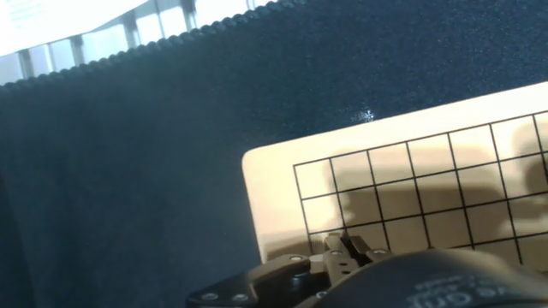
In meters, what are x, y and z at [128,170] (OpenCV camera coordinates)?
(-0.108, 0.011, 0.276)

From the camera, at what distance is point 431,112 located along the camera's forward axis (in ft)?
0.769

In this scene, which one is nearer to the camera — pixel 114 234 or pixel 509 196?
pixel 509 196

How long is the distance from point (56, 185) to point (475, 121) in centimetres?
28.9

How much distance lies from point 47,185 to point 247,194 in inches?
6.03

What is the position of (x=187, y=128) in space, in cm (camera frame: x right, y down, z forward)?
(-6.3, -1.8, 26.6)

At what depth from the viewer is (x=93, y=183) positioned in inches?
11.07

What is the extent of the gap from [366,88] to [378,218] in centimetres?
8.2

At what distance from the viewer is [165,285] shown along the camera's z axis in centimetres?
27.1

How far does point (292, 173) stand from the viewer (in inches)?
9.89

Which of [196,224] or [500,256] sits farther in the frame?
[196,224]

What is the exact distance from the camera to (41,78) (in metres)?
0.288

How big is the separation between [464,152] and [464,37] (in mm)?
69

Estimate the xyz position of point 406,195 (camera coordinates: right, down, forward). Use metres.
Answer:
(0.078, 0.024, 0.237)

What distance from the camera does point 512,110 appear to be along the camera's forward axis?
0.226 meters

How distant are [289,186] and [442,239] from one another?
0.098 metres

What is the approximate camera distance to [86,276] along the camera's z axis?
283mm

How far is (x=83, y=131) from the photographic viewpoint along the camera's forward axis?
0.282m

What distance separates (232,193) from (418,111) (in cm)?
13.0

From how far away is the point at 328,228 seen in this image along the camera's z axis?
247 mm
